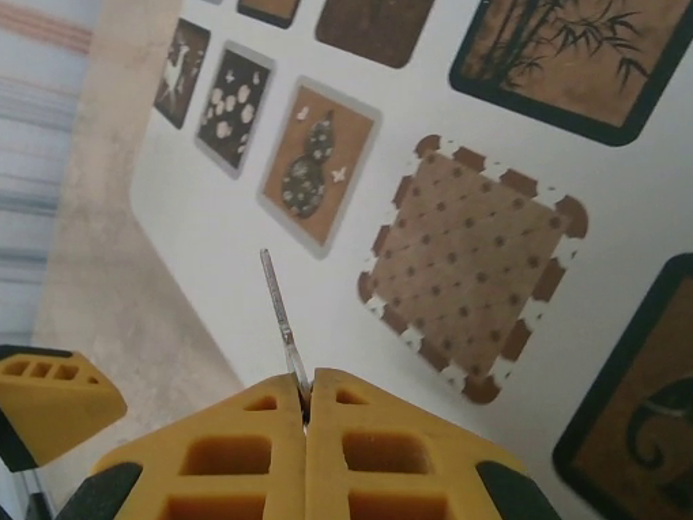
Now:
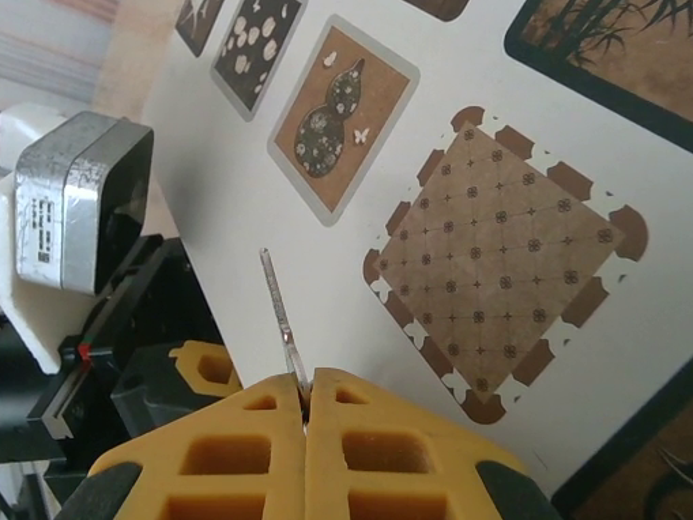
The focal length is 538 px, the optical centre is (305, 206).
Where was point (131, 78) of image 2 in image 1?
[109, 108]
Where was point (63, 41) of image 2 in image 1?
[40, 74]
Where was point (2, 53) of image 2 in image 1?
out of view
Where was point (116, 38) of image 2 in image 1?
[92, 70]
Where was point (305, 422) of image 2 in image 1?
on the gripper
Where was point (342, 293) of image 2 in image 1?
moved
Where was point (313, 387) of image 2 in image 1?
on the gripper
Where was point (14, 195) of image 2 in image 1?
moved
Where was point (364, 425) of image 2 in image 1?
on the gripper
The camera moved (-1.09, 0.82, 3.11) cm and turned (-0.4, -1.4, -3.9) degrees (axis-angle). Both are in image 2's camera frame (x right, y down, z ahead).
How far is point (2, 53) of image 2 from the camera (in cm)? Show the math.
In image 1: out of view, so can't triangulate
Depth: about 62.8 cm
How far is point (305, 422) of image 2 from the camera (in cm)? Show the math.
In image 1: it moves with the camera, so can't triangulate
Depth: about 7.5 cm
